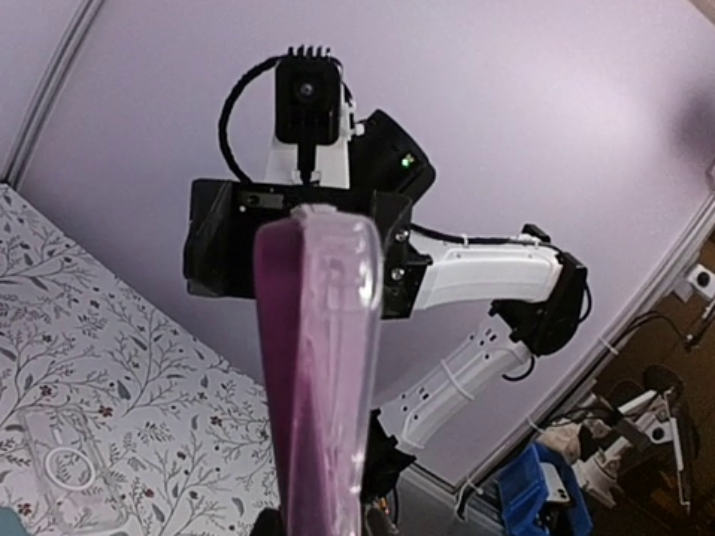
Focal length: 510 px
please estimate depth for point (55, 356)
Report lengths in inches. Roughly 21.3 inches.
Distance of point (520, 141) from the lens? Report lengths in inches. About 28.2 inches from the camera.
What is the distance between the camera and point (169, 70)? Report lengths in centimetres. About 73.7 centimetres from the camera.
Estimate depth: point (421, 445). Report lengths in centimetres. About 58.6 centimetres.
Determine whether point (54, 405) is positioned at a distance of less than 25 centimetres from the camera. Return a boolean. False
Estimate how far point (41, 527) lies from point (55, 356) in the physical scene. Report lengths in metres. 0.244 metres
